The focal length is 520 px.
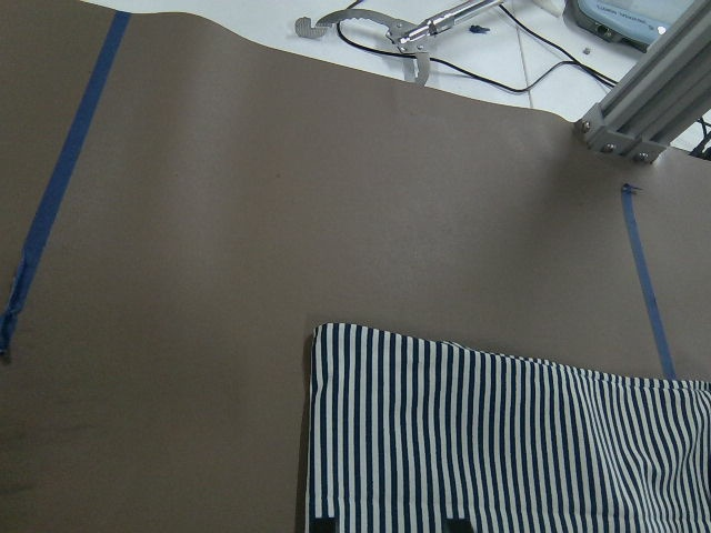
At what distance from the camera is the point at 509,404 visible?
30.4 cm

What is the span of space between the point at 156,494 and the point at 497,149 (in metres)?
0.327

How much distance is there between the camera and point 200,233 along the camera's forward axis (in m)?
0.301

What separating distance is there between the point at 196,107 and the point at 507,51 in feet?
1.494

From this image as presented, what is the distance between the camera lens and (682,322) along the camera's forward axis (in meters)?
0.374

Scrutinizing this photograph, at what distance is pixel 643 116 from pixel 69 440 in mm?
432

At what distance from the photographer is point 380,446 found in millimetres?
273

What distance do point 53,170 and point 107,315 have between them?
96 mm

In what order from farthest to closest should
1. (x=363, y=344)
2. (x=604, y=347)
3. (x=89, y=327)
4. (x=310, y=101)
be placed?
1. (x=310, y=101)
2. (x=604, y=347)
3. (x=363, y=344)
4. (x=89, y=327)

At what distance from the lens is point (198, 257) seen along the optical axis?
29.4cm

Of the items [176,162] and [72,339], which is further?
[176,162]

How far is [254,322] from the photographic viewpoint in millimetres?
286

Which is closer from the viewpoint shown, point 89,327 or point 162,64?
point 89,327

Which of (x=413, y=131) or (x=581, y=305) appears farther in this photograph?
(x=413, y=131)

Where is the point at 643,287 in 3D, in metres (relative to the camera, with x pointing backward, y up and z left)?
(-0.379, -0.013, -0.211)

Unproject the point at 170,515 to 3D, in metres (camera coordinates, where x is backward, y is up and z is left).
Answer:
(-0.234, -0.112, 0.084)

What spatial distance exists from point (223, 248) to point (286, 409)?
0.100 meters

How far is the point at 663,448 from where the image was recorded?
321 millimetres

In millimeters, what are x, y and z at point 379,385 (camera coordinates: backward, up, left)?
(-288, -65, -13)

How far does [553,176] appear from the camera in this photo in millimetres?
406

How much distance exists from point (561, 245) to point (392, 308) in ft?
0.481

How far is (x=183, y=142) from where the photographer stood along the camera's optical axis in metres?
0.326

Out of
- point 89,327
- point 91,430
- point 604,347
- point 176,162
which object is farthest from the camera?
point 604,347
